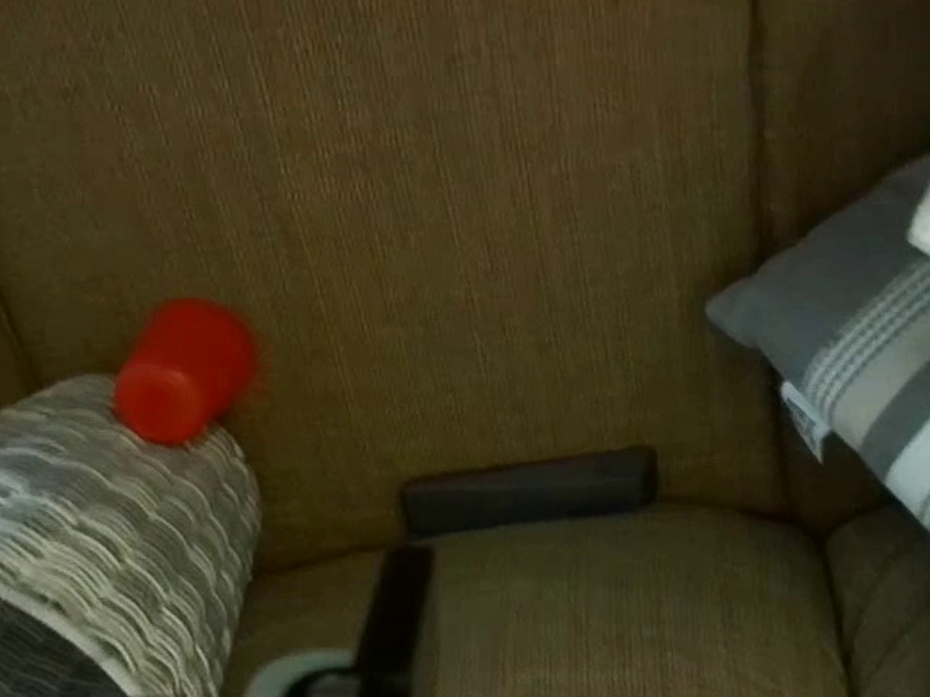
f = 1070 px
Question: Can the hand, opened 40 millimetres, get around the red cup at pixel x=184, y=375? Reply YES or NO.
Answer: NO

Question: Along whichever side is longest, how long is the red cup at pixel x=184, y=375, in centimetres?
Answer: 10.3 centimetres

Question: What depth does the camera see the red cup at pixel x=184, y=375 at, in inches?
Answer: 25.8 inches

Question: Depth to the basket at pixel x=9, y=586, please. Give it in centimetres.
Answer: 50.4 centimetres

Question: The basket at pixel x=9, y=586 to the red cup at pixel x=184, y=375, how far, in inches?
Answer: 7.6 inches

